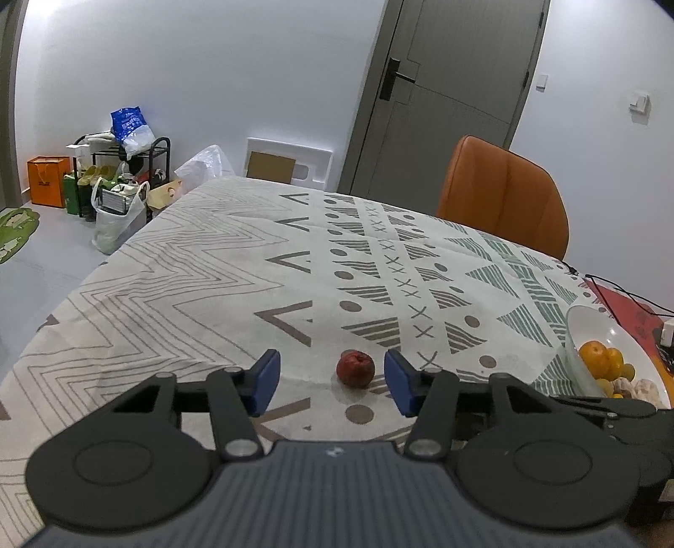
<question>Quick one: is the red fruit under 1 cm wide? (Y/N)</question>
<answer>N</answer>
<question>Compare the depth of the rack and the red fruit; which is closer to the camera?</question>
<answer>red fruit</answer>
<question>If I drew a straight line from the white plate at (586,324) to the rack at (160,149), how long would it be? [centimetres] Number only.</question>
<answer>189</answer>
